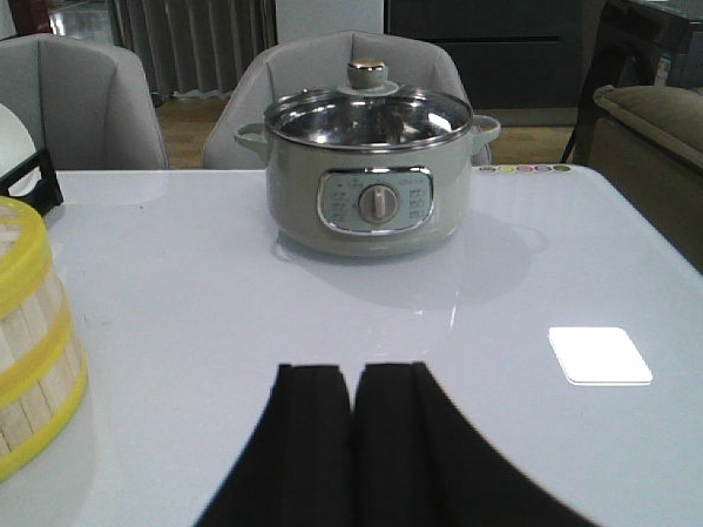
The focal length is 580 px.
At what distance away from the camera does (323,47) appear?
3.259 feet

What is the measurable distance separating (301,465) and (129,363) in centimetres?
46.4

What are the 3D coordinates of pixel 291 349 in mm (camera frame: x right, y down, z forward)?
(-54, 77, 520)

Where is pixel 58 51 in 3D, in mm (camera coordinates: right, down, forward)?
(-492, -356, 965)

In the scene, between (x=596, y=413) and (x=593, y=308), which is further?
(x=593, y=308)

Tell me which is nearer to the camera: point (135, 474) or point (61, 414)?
point (135, 474)

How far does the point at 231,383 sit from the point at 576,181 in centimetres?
60.4

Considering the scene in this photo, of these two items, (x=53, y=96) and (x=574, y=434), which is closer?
(x=574, y=434)

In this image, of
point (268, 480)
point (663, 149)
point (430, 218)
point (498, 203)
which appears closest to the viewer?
point (268, 480)

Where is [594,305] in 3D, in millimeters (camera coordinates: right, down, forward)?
(241, 42, 580)

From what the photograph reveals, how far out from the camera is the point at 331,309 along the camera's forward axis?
0.573 meters

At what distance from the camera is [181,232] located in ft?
2.344

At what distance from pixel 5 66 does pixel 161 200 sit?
44.2 centimetres

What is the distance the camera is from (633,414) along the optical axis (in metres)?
0.453

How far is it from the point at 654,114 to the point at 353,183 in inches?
46.08

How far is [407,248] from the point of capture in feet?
2.072

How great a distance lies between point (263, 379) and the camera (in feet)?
1.598

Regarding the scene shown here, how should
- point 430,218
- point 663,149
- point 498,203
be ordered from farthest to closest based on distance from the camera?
point 663,149 > point 498,203 > point 430,218

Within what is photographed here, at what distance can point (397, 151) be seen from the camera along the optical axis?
0.570 meters

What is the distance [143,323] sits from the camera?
55.6cm

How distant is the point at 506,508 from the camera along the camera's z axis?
7.4cm

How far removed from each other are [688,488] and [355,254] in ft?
1.177
